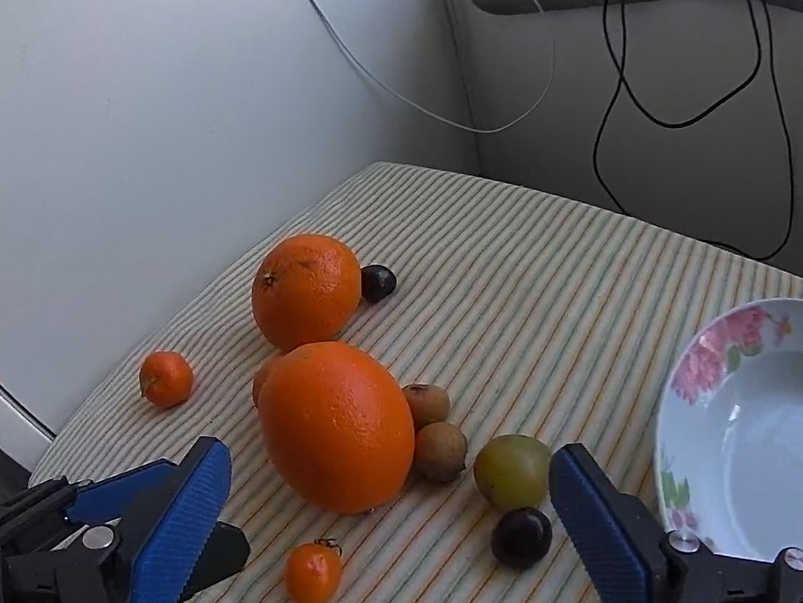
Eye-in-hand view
Operator: Imagine looking back at the camera from the far side of the scene. Would the dark round fruit at (522, 534) be on your left or right compared to the large orange at (335, 415)?
Robot: left
Operator: If the dark round fruit at (522, 534) and the large orange at (335, 415) were swept rightward together in the camera's view, which of the dark round fruit at (522, 534) or the large orange at (335, 415) would be at the back, liable to be bumped from behind?
Robot: the large orange
Operator: If you index the photo as a matrix with rows counted from the top, does the dark round fruit at (522, 534) sit in an earlier row than the large orange at (335, 415)?
Robot: no
